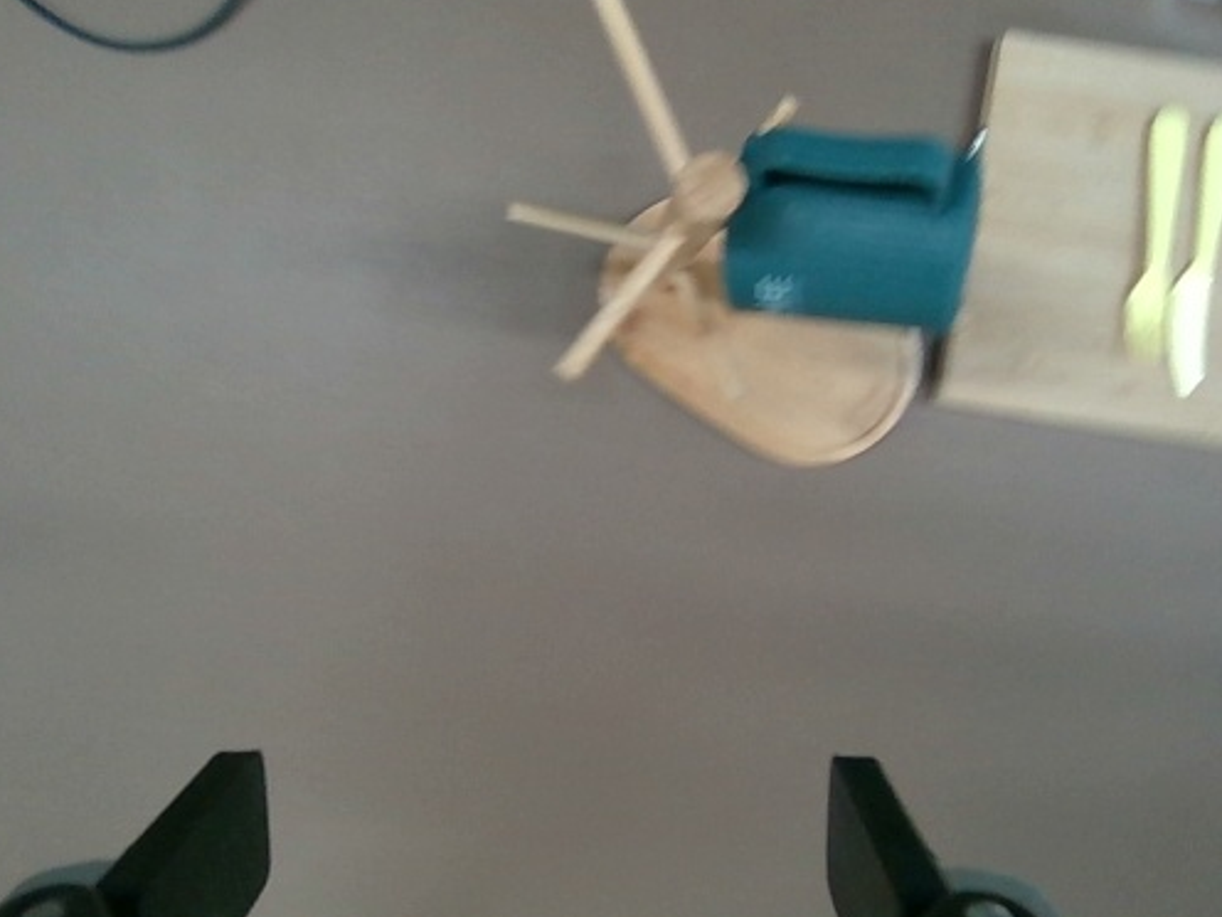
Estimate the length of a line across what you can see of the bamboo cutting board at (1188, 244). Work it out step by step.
Real span ≈ 24.3 cm
Edges: (1161, 438), (1214, 62)
Apparent span = sqrt((1214 - 1161)^2 + (438 - 62)^2) = 380 px
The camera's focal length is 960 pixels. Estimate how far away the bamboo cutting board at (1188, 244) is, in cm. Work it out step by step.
Distance from the camera = focal length * real span / apparent span = 960 * 24.3 / 380 = 61.4 cm
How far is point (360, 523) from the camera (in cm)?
64.3
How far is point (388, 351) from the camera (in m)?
0.635
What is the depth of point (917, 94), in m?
0.623
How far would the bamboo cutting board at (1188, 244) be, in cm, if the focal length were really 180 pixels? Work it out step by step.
Distance from the camera = focal length * real span / apparent span = 180 * 24.3 / 380 = 11.5 cm
